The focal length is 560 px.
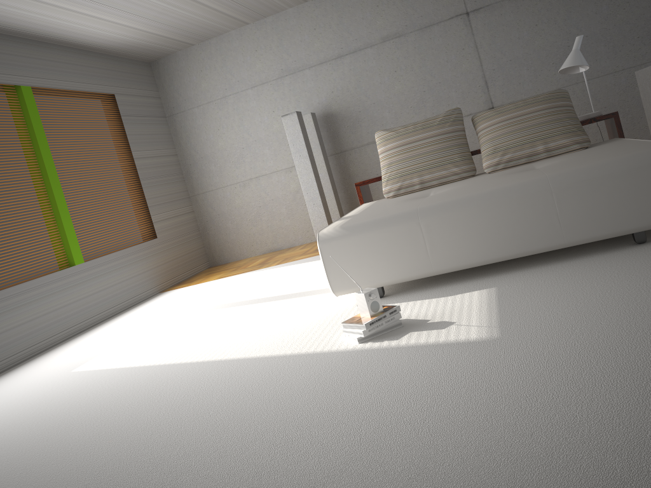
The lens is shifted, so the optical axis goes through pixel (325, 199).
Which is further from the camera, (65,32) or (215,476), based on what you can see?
(65,32)

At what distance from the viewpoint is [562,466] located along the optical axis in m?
1.42

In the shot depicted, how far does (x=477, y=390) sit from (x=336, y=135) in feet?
19.2

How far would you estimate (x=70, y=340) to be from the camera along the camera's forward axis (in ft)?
17.7

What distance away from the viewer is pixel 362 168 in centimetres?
756

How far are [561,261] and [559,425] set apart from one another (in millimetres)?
1860

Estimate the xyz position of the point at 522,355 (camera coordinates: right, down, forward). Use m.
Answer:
(0.75, 0.60, 2.15)

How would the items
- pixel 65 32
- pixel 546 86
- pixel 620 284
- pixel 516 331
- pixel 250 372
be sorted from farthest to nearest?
pixel 546 86, pixel 65 32, pixel 250 372, pixel 620 284, pixel 516 331

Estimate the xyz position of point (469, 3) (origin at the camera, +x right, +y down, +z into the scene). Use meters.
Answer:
(1.78, -2.42, 6.94)

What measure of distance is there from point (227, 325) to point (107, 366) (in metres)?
0.86

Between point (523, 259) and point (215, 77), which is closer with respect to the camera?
point (523, 259)

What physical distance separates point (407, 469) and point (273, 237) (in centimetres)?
651

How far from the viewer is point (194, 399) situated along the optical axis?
2.71 metres

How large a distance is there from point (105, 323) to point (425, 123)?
12.5ft

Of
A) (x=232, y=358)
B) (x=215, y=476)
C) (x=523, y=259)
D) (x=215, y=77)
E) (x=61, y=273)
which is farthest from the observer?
(x=215, y=77)

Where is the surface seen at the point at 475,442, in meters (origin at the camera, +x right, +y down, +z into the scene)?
(0.44, 0.71, 1.64)

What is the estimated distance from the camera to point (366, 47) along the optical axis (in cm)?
735

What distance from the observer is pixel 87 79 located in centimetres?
679

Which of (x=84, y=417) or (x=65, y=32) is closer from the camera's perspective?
(x=84, y=417)

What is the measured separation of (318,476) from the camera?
66.9 inches

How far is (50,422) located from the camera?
3.00m

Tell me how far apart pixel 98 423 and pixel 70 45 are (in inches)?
204

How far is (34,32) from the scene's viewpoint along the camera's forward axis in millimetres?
5926
